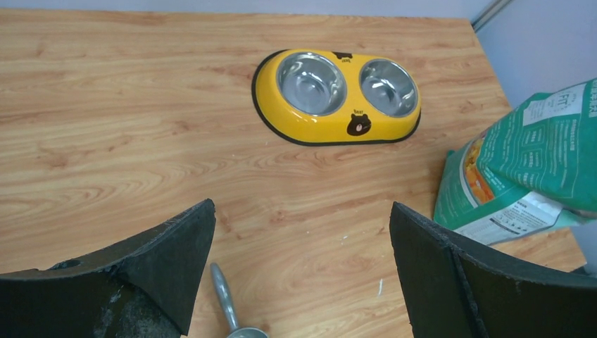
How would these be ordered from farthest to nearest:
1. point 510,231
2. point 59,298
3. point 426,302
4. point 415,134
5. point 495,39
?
point 495,39, point 415,134, point 510,231, point 426,302, point 59,298

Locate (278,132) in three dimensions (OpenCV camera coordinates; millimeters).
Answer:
(-47, -74, 566)

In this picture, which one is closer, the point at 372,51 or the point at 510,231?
the point at 510,231

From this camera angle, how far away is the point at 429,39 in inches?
31.06

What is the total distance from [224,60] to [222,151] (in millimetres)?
188

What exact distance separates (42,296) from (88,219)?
466mm

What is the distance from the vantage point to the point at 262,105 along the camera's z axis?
22.19 inches

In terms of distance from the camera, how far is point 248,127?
1.813 feet

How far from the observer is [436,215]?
60.4 cm

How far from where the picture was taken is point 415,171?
2.093 feet

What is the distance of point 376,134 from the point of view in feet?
2.002

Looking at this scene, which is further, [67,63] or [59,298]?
[67,63]

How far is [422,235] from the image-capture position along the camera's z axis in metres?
0.108

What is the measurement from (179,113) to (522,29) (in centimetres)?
87.3

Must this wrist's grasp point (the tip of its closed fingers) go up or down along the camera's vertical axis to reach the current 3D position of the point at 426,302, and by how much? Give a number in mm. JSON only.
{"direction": "down", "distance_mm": 28}

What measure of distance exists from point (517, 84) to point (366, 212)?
1.999 feet

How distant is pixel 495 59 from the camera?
85.9 cm

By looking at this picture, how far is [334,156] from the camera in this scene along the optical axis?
0.589 meters

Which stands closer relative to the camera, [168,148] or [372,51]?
[168,148]

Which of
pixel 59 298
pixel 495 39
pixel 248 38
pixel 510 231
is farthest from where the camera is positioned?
pixel 495 39

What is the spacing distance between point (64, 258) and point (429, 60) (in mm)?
834

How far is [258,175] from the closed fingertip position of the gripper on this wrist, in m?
0.388

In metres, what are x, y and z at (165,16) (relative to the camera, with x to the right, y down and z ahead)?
(-0.262, -0.295, 0.572)

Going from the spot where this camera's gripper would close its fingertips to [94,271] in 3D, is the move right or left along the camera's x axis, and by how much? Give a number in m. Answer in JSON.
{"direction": "left", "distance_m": 0.044}

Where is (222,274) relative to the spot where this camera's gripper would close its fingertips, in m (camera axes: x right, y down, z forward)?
(-0.113, 0.126, 0.274)

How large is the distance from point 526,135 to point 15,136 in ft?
2.465

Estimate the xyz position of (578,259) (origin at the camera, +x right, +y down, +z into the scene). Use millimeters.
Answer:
(640, 205, 702)
